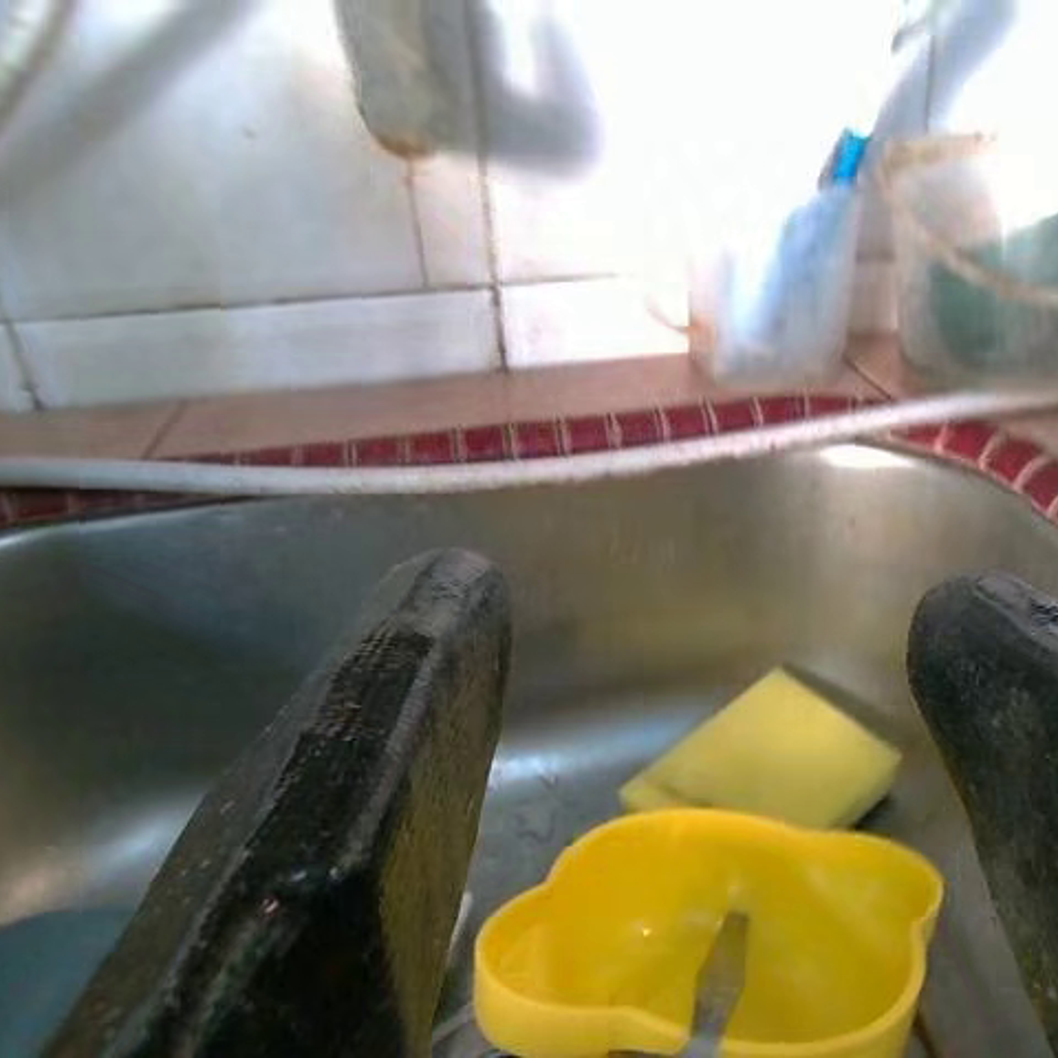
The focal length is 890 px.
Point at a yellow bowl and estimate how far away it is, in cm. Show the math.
Location: (587, 964)
Edges: (479, 933), (931, 933)
Size in pixels = 931 - 479 = 452 px
Physical size ≈ 12.6 cm
Depth = focal length × physical size / size in pixels = 890 × 12.6 / 452 = 24.8 cm
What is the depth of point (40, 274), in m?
0.335
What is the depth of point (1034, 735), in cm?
7.7
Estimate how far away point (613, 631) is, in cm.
36.0
